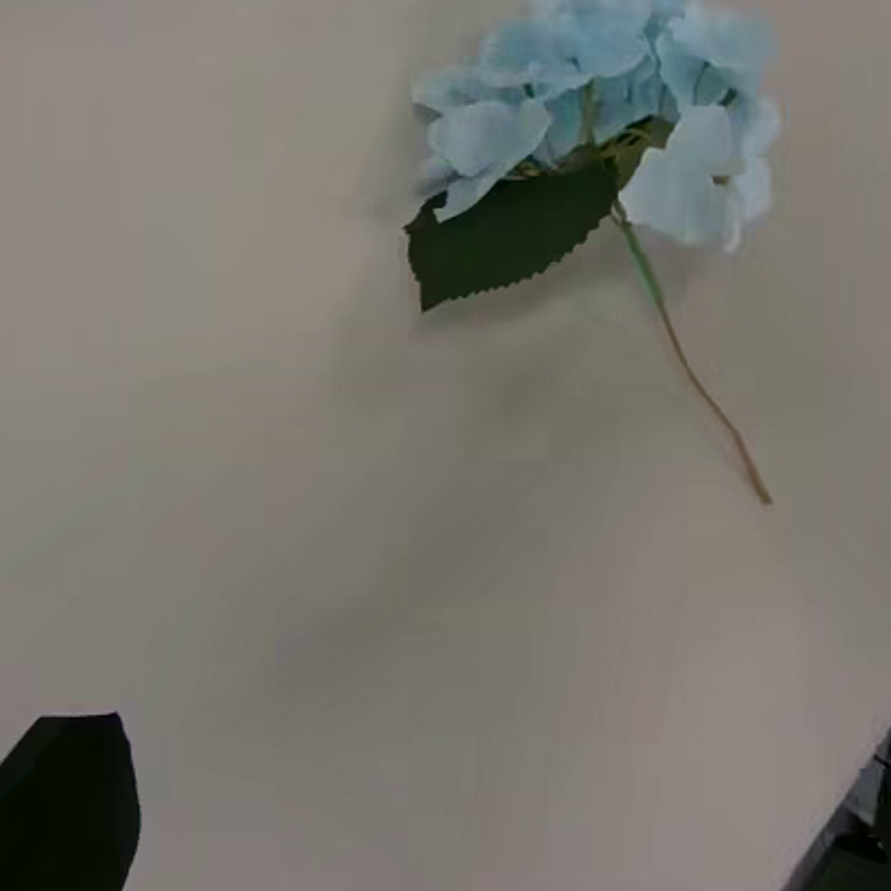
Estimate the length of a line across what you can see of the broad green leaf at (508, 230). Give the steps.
Physical size ≈ 8.8 cm
Edges: (410, 261), (613, 199)
Apparent size = √((613 − 410)² + (261 − 199)²) = 212 px
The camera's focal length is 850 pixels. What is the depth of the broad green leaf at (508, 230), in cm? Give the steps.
Distance from the camera = focal length × physical size ÷ apparent size = 850 × 8.8 ÷ 212 = 35.3 cm
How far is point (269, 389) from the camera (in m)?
0.341
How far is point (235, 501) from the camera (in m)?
0.331
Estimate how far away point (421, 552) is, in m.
0.374
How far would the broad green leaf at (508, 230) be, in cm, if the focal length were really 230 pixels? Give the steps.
Distance from the camera = focal length × physical size ÷ apparent size = 230 × 8.8 ÷ 212 = 9.5 cm
